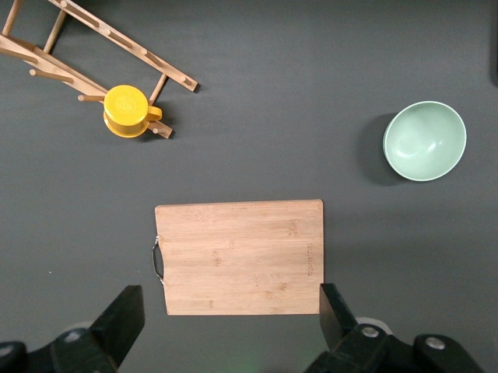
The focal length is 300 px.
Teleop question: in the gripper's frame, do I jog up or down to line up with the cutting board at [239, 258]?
down
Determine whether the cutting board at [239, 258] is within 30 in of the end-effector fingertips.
yes
